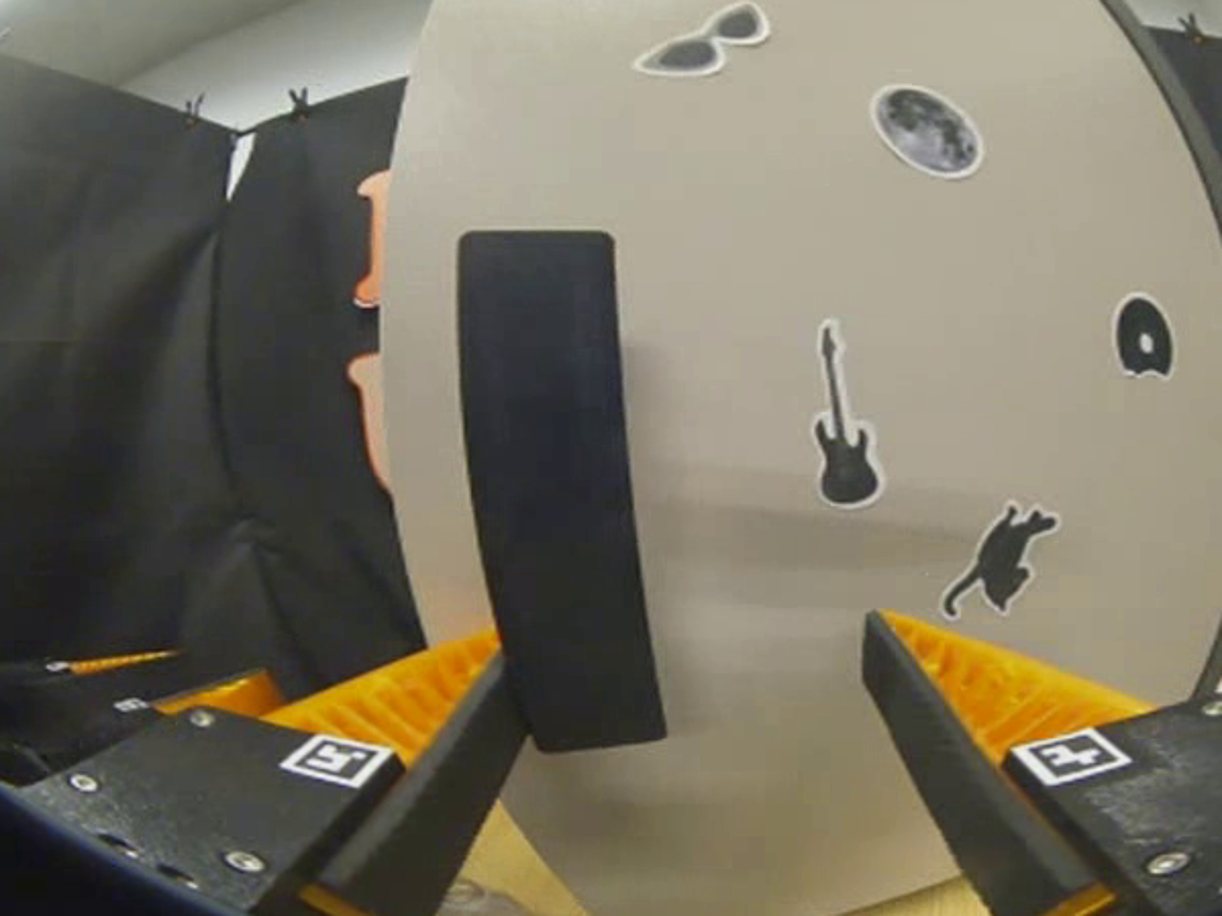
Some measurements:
For the black handle, the width is 33 mm.
